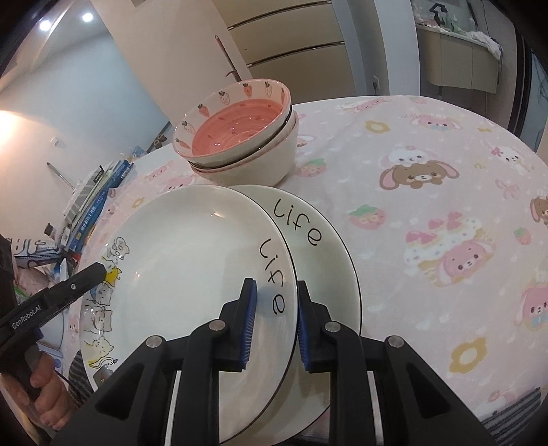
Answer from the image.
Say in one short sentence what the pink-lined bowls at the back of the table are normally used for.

They are normally used for holding food.

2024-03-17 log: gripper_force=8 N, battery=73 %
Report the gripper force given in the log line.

8 N

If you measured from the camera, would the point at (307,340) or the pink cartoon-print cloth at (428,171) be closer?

point at (307,340)

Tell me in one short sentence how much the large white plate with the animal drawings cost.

I can't tell the plate's price from a photo.

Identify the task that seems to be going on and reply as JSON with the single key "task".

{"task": "handling a white plate with the gripper, perhaps to stack or unstack it"}

